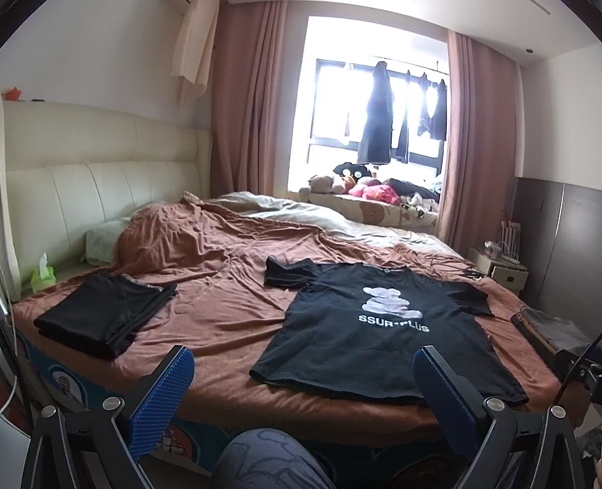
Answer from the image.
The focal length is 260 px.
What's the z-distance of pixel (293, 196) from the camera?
2029 mm.
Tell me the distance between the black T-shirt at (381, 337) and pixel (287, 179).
1636 mm.
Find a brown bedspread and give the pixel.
(222, 298)
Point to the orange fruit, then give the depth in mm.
I can't tell, because I don't see any orange fruit.
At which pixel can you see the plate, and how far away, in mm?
I can't find the plate in this picture.
